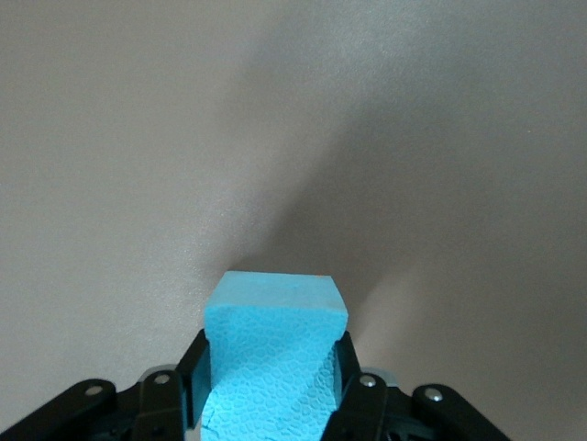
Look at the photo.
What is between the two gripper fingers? A light blue block
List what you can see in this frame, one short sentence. A light blue textured block and two black gripper fingers with screws, against a plain grey surface.
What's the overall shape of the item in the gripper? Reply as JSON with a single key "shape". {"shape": "rectangular block"}
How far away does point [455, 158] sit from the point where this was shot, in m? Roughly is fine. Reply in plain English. Close to 0.19m.
